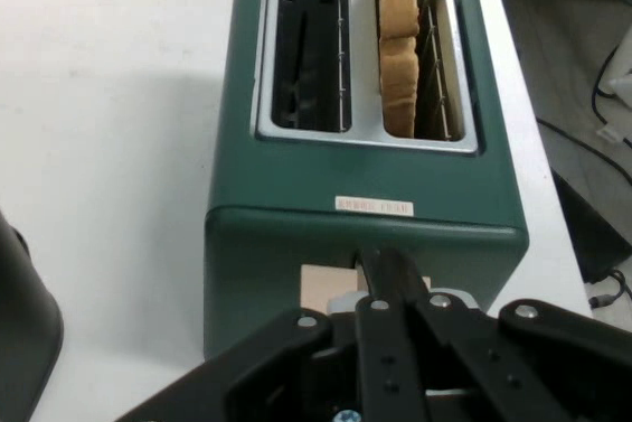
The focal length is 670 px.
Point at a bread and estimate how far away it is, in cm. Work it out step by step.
Position in the image: (397, 2)
Endpoints: (379, 36), (415, 35)
Size in the image = √((415 - 379)² + (36 - 35)²) = 36 px
True size ≈ 1.3 cm
Depth = focal length × true size / size in the image = 670 × 1.3 / 36 = 24.2 cm
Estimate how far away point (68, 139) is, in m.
0.449
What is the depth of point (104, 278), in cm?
38.7
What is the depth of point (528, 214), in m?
0.430
